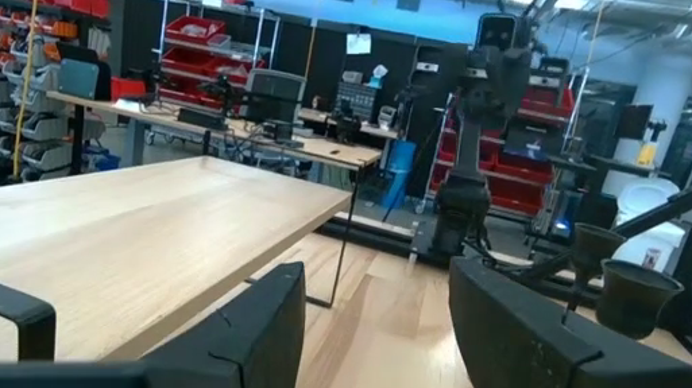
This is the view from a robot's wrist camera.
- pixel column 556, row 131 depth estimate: 13.7 feet.
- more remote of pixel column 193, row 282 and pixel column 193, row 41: Pixel column 193, row 41.
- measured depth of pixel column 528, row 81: 1.6 feet.
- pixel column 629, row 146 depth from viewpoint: 12.1 feet.
